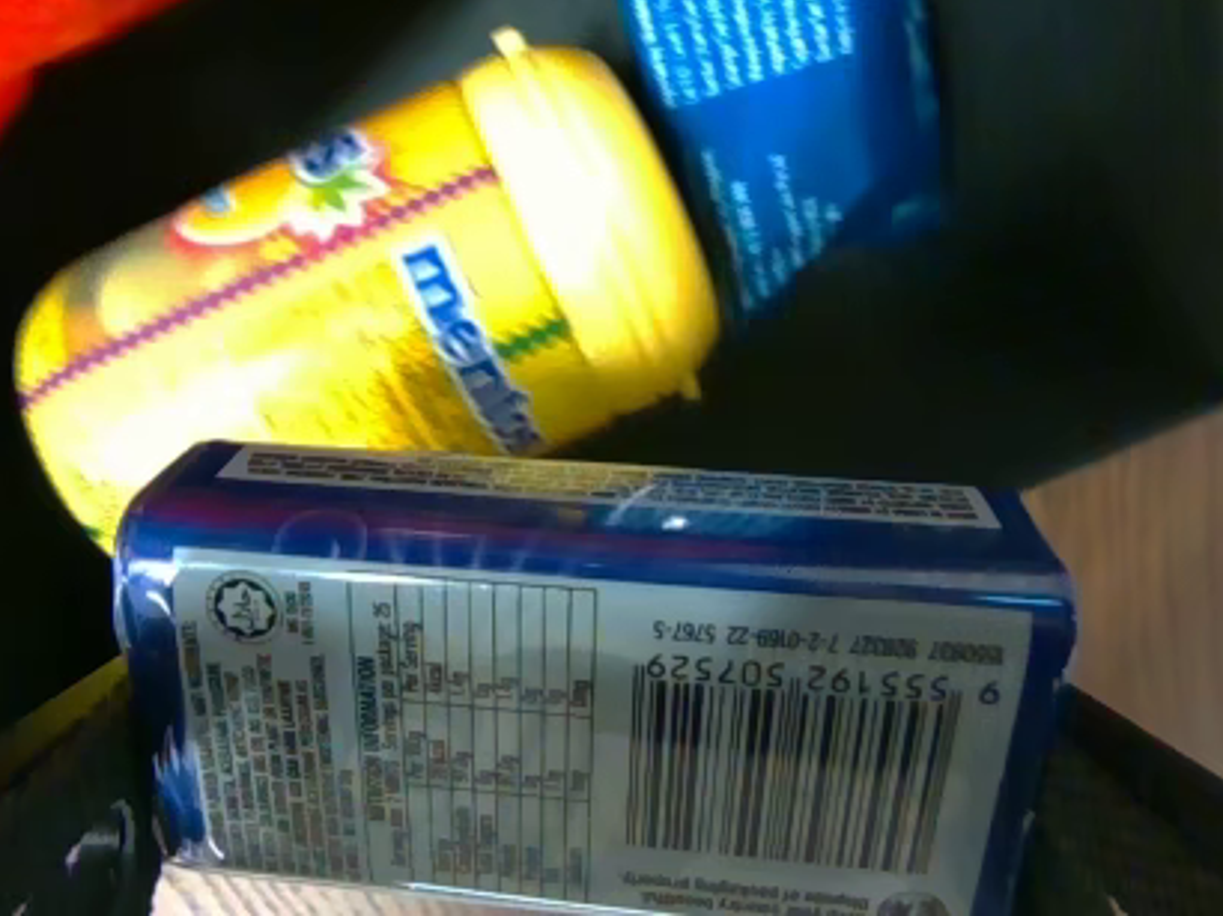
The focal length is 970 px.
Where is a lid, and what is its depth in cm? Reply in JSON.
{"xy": [562, 126], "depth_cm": 11.8}
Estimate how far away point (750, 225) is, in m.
0.147
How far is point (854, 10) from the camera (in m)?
0.132
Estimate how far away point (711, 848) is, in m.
0.079
